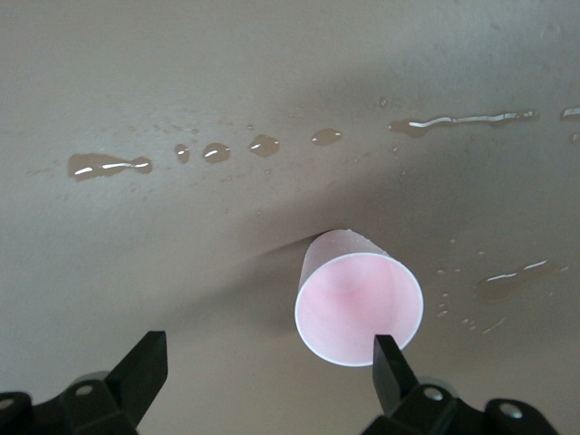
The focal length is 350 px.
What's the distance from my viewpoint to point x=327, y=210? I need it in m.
Looks like 0.280 m.

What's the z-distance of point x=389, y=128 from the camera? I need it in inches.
10.4 in or so.

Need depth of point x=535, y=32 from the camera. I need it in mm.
Maybe 249 mm.

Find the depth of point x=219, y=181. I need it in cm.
I'd say 27.2 cm.

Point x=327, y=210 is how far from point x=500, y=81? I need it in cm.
Approximately 16.0 cm.

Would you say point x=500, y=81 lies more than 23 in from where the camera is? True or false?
false

